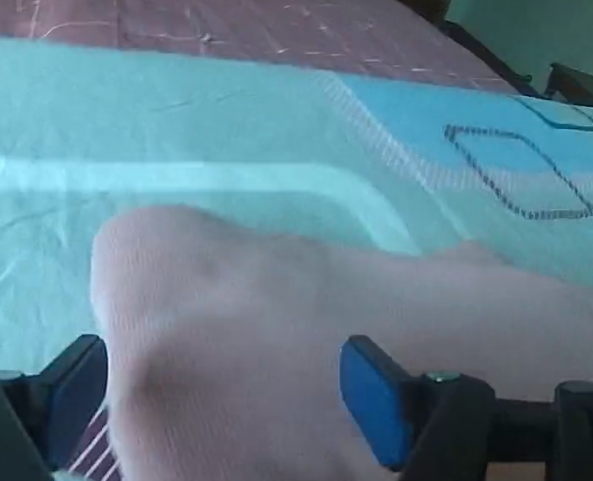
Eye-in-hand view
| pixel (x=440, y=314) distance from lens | 24.6 centimeters |
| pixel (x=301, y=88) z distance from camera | 42.9 centimeters |
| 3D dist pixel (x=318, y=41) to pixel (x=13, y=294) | 102.5 centimeters |
